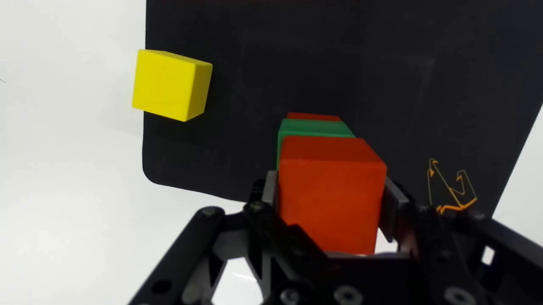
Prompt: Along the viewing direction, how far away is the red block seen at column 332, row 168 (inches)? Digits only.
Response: 5.9

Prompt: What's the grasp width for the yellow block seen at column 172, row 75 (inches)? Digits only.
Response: 2.5

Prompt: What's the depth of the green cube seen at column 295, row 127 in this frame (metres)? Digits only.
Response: 0.220

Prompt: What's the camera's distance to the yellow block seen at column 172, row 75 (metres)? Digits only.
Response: 0.250

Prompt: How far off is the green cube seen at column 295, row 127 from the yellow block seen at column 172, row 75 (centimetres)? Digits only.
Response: 11.0

